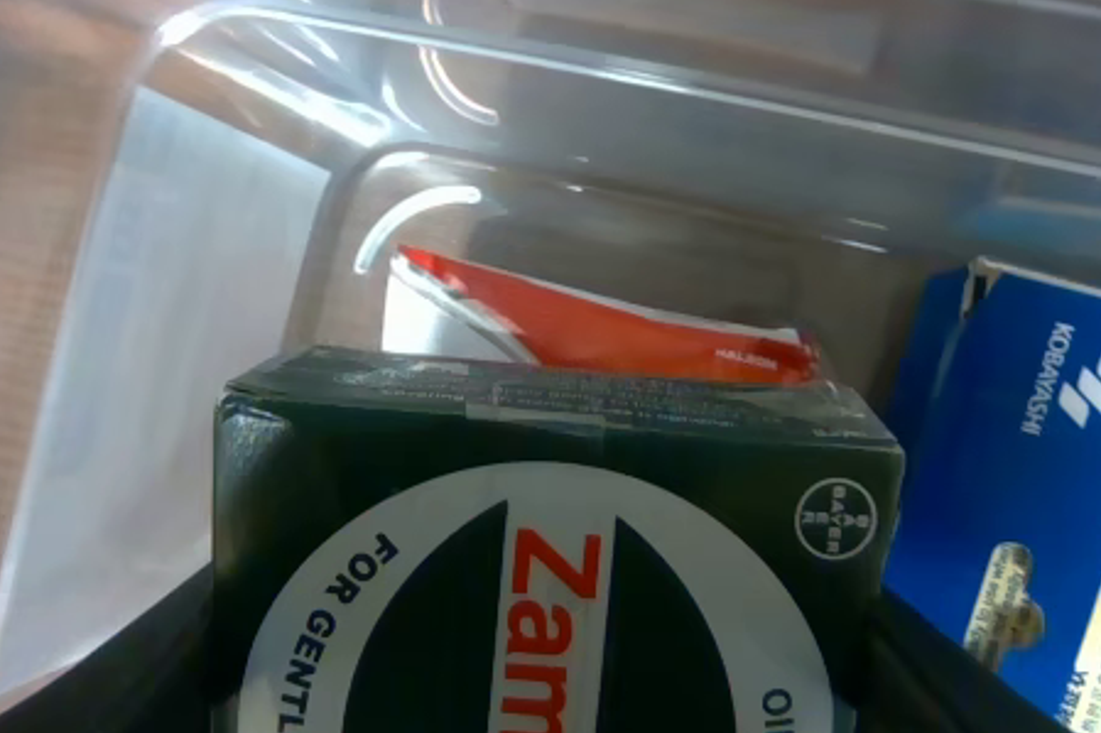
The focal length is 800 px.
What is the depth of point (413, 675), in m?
0.072
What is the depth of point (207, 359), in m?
0.141
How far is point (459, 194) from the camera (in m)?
0.165
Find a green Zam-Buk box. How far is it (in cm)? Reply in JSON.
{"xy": [550, 560], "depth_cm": 7.1}
